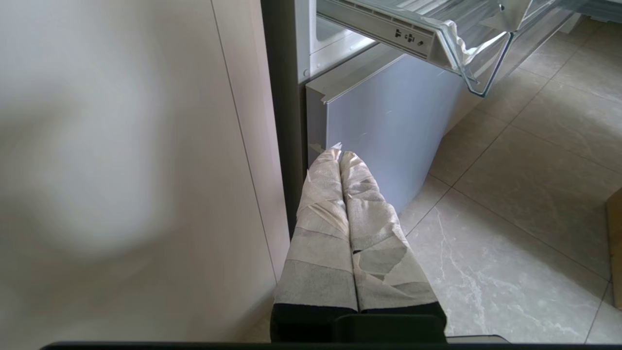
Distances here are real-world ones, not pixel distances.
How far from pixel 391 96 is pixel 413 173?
0.507 meters

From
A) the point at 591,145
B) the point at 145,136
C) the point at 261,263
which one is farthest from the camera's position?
the point at 591,145

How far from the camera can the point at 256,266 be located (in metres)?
0.799

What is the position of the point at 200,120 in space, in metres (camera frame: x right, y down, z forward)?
(-0.146, -0.076, 0.430)

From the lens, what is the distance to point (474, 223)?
127.8 centimetres

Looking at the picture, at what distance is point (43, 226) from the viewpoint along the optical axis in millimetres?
351

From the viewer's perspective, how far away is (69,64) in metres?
0.287

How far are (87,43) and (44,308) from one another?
0.346 metres

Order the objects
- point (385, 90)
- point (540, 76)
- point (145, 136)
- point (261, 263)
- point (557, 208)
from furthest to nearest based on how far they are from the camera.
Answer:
point (540, 76) > point (557, 208) > point (261, 263) > point (385, 90) > point (145, 136)

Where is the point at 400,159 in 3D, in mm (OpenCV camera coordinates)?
(254, -48, 883)

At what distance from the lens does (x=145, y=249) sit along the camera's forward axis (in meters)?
0.485

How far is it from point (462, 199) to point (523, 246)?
11.06 inches

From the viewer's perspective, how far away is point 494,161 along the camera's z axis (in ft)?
4.925

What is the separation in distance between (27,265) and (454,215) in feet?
4.314

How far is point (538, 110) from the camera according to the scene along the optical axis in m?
1.750

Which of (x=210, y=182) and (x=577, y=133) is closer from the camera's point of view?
(x=210, y=182)

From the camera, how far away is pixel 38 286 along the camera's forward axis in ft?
1.270

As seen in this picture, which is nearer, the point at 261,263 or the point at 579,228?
the point at 261,263

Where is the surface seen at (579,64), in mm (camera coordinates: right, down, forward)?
(1767, -731, 2050)

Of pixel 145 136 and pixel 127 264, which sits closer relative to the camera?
pixel 145 136

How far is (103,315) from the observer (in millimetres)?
496

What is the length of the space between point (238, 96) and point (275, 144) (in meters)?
0.148

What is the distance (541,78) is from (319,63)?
205.2 centimetres
